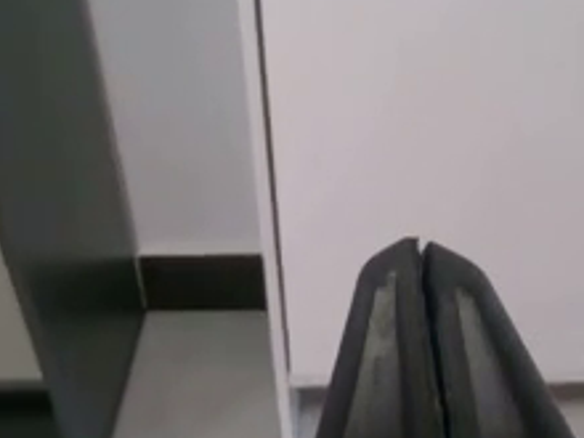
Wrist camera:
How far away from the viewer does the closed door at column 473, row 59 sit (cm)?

54.7

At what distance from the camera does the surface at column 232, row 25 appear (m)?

0.818

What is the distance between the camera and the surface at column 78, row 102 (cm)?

79.0

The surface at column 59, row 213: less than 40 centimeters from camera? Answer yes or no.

no

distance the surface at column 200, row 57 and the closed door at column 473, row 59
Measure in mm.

352

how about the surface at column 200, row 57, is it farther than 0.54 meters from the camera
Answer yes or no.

yes

